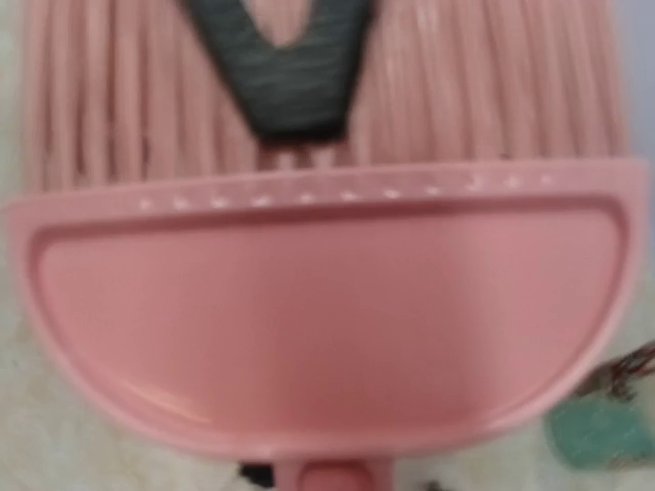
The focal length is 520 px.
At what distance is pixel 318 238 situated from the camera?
86 millimetres

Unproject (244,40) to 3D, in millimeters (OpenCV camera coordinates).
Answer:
(-13, -34, 82)

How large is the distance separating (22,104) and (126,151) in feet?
0.862

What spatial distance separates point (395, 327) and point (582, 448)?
1.061 ft

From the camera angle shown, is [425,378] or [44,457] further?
[44,457]

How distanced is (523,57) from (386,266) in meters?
0.042

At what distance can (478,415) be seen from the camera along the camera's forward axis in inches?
3.39

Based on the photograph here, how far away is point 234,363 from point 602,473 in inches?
15.68

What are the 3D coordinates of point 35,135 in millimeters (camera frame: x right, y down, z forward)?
(-53, -20, 87)

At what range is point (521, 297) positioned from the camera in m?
0.085

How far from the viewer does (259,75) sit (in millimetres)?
83

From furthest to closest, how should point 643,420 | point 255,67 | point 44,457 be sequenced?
point 643,420 → point 44,457 → point 255,67

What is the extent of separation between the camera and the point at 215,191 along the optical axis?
3.34 inches

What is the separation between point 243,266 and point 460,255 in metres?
0.036

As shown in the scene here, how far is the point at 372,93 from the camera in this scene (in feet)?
0.273

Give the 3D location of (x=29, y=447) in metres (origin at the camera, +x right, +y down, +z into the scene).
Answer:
(-0.139, 0.096, 0.219)

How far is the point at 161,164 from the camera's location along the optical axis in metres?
0.086

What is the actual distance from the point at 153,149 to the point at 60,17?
33 millimetres

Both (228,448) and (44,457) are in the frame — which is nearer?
(228,448)

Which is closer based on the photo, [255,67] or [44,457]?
[255,67]

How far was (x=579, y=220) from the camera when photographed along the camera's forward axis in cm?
8.4

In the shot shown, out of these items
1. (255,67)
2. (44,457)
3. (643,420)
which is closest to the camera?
(255,67)

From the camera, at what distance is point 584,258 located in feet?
0.276
